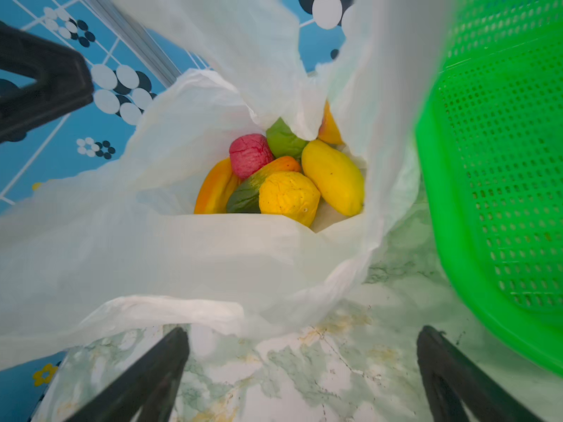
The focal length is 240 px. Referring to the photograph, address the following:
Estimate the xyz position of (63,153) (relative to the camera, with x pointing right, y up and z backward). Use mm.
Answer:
(-412, 104, -483)

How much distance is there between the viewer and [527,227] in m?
0.187

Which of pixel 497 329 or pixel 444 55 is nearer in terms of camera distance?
pixel 497 329

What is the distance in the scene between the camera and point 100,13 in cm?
51.5

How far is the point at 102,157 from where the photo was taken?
1.747ft

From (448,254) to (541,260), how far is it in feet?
0.389

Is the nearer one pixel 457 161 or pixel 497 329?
pixel 497 329

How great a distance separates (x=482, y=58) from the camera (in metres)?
0.282

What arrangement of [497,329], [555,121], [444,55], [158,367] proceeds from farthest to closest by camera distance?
[444,55]
[555,121]
[497,329]
[158,367]

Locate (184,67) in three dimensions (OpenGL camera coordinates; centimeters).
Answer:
(-24.2, 34.1, -61.1)

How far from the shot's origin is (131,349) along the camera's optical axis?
362 millimetres

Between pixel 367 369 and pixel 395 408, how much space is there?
0.101 feet

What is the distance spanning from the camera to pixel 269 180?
281 mm

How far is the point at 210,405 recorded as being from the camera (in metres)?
0.266

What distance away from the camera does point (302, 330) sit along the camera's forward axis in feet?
0.828

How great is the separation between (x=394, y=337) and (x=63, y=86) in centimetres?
26.7

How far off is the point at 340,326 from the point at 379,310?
0.041 m

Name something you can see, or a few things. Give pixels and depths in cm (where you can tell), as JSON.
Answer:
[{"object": "green mesh basket", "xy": [456, 219]}, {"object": "red bumpy ball", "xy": [250, 153], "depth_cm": 31.9}]
